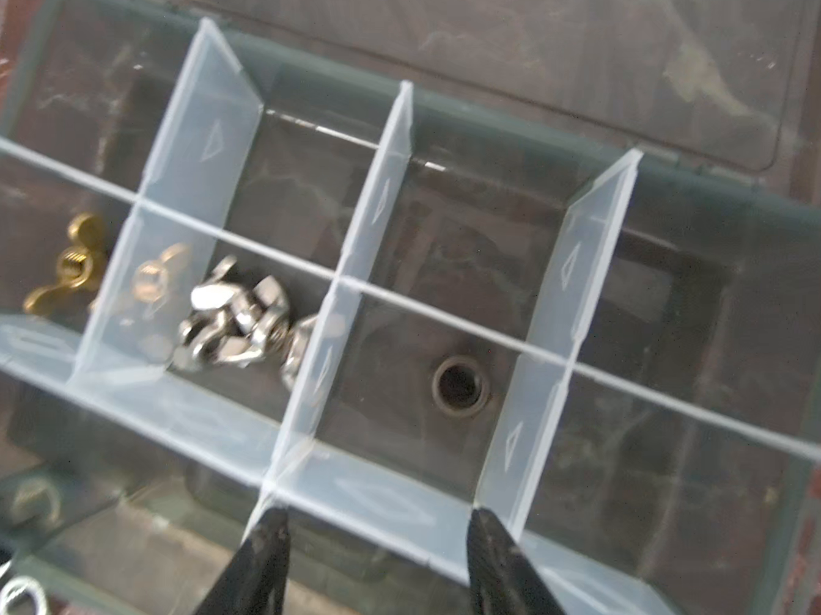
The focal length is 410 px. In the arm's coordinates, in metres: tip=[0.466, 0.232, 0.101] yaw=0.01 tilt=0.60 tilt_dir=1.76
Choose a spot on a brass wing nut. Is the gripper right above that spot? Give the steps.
Brass wing nut: at (68, 280)
Where the gripper would land: (393, 441)
Gap right in the picture ≈ -0.147 m
Gap up in the picture ≈ 0.067 m
Picture right, in the arm's axes = (cos(yaw), sin(yaw)) = (cos(0.01), sin(0.01)) = (1.000, 0.010)
Picture up, in the arm's axes = (-sin(yaw), cos(yaw)) = (-0.010, 1.000)
Move = gap right · picture right + gap up · picture up = -0.147 · (1.000, 0.010) + 0.067 · (-0.010, 1.000) = (-0.148, 0.066) m
Target = tip + move = (0.466, 0.232) + (-0.148, 0.066) = (0.318, 0.298) m
Length of the move = √((-0.148)² + 0.066²) = 0.162 m
Lined up (within 0.02 m)? 0.162 ≥ 0.02, so no
